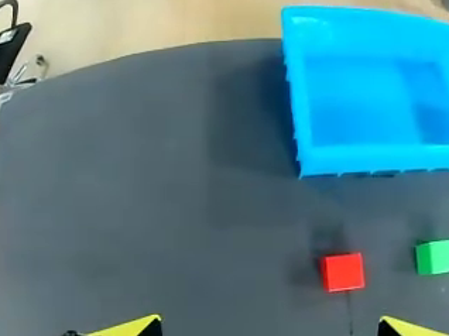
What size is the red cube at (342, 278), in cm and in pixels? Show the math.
Real span: about 3.2 cm
Edges: (341, 255), (344, 293)
Span in pixels = sqrt((344 - 341)^2 + (293 - 255)^2) = 38 px
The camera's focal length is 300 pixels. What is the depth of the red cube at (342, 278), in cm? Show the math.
Distance = focal length * real span / span in pixels = 300 * 3.2 / 38 = 25.3 cm
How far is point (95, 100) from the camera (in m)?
0.301
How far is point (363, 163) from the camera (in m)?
0.243
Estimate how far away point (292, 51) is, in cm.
23.1
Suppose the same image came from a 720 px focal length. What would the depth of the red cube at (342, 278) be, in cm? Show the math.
Distance = focal length * real span / span in pixels = 720 * 3.2 / 38 = 60.6 cm
